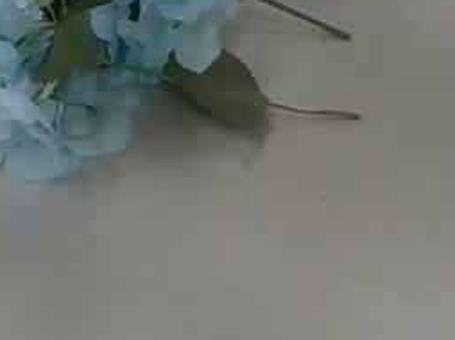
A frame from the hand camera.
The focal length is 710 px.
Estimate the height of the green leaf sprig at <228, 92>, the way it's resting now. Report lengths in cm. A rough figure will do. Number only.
2
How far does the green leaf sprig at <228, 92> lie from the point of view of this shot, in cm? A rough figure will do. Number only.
52
